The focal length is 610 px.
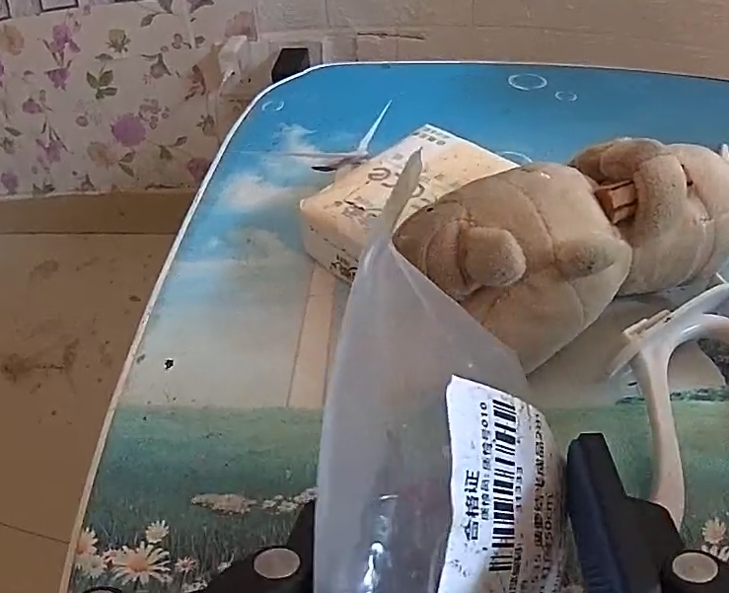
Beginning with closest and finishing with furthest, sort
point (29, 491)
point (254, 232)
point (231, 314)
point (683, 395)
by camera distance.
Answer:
point (683, 395)
point (231, 314)
point (254, 232)
point (29, 491)

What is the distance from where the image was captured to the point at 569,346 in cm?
16.4

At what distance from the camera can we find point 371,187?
0.19 meters

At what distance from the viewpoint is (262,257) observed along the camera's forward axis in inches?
8.12

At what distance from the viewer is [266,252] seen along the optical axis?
0.21m

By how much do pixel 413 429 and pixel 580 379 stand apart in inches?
3.40

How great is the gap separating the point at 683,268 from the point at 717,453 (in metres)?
0.05

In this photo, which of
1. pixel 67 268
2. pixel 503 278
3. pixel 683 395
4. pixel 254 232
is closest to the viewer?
pixel 503 278

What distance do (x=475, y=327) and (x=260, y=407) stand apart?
3.05 inches

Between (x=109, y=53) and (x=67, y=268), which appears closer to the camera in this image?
(x=109, y=53)

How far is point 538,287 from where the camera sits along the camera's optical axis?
0.433ft

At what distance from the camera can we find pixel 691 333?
147 millimetres

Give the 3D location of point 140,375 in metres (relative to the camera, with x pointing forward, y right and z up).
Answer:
(0.174, -0.068, -0.023)

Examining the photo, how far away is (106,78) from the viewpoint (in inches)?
34.48

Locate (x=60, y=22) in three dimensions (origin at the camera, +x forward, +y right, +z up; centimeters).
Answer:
(80.6, -50.3, 42.1)

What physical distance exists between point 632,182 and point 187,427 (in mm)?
134

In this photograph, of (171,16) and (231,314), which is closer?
(231,314)

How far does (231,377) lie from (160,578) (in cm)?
6.1

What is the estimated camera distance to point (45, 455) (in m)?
0.80

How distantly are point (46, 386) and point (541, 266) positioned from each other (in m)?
0.94

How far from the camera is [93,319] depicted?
964 millimetres

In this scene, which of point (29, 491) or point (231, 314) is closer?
point (231, 314)

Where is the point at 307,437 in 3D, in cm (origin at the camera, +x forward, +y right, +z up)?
(15.4, -1.5, -3.6)
